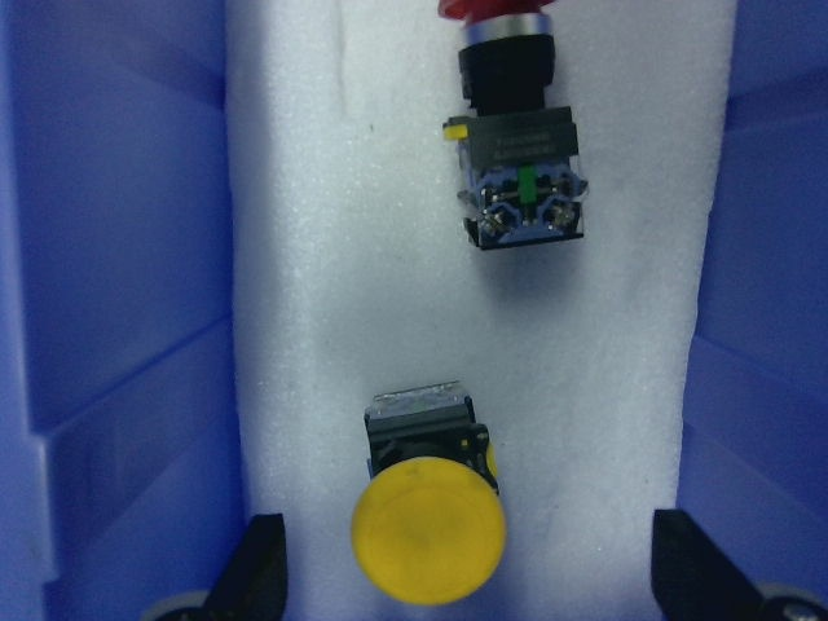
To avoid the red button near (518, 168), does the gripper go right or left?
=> left
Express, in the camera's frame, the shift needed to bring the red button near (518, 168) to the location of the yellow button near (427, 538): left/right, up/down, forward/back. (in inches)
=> 1.1 inches to the left; 3.8 inches down; 1.3 inches back
